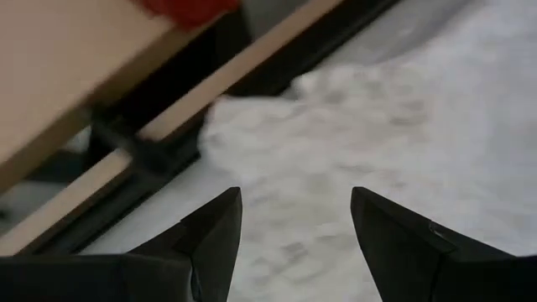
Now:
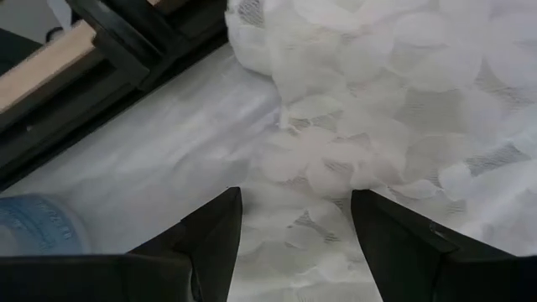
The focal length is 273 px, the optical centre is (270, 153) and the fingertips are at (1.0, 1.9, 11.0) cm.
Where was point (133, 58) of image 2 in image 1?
[148, 172]
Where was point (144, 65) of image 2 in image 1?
[154, 176]
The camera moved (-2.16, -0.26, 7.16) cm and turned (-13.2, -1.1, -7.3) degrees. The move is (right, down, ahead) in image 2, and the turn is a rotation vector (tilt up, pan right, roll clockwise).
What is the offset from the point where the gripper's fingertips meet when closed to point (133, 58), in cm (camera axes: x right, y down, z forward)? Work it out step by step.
In image 1: (148, 172)
Lens distortion: small
With the camera's turn undone = (148, 172) rotated by (13.2, 1.1, 7.3) degrees = (155, 93)
Parallax in y = 93 - 58 = 35 px
Pixels from centre = 93 - 153 = -60 px
Depth = (focal length * move down - pixels from centre * move ahead) / parallax = (273 * (-0.26) - (-60) * 7.16) / 35 = (-70.98 - (-429.6)) / 35 = 358.62 / 35 = 10.2 cm
Right of the camera = (x - centre x) * depth / focal length = (133 - 270) * 10.2 / 273 = -5.1 cm
Down from the camera = (y - centre y) * depth / focal length = (58 - 153) * 10.2 / 273 = -3.5 cm
From the fingertips = (right, down, depth) - fingertips = (-5.1, -3.5, 10.2) - (1.0, 1.9, 11.0) = (-6.1, -5.4, -0.8) cm
Would closing now pinch that exact spot? no
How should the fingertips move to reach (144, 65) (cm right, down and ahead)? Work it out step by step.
In image 1: (154, 176)
Lens distortion: small
With the camera's turn undone = (154, 176) rotated by (13.2, 1.1, 7.3) degrees = (161, 98)
Parallax in y = 98 - 65 = 33 px
Pixels from centre = 98 - 153 = -55 px
Depth = (focal length * move down - pixels from centre * move ahead) / parallax = (273 * (-0.26) - (-55) * 7.16) / 33 = (-70.98 - (-393.8)) / 33 = 322.82 / 33 = 9.8 cm
Right of the camera = (x - centre x) * depth / focal length = (144 - 270) * 9.8 / 273 = -4.5 cm
Down from the camera = (y - centre y) * depth / focal length = (65 - 153) * 9.8 / 273 = -3.2 cm
From the fingertips = (right, down, depth) - fingertips = (-4.5, -3.2, 9.8) - (1.0, 1.9, 11.0) = (-5.5, -5.1, -1.2) cm
Would closing now pinch that exact spot? no
